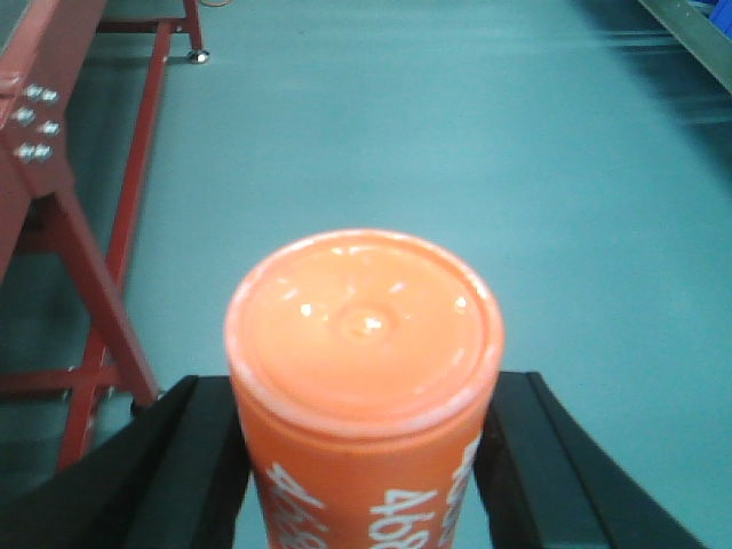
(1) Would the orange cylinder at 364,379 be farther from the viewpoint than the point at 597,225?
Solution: no
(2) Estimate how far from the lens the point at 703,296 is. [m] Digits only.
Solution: 1.487
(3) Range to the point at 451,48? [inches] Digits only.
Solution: 86.7
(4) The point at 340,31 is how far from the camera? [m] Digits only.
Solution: 2.230
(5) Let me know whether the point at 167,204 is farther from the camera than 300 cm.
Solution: no
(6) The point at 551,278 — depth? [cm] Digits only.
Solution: 149.1
